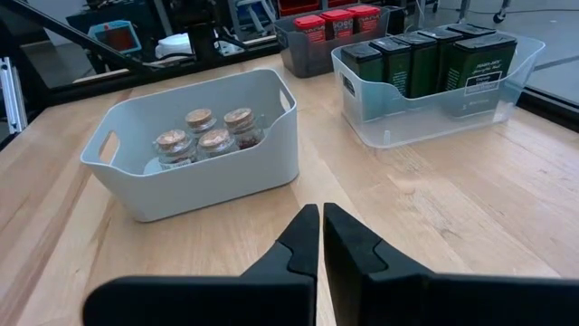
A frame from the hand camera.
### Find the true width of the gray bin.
7.0 inches

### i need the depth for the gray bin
10.7 inches

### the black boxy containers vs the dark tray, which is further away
The dark tray

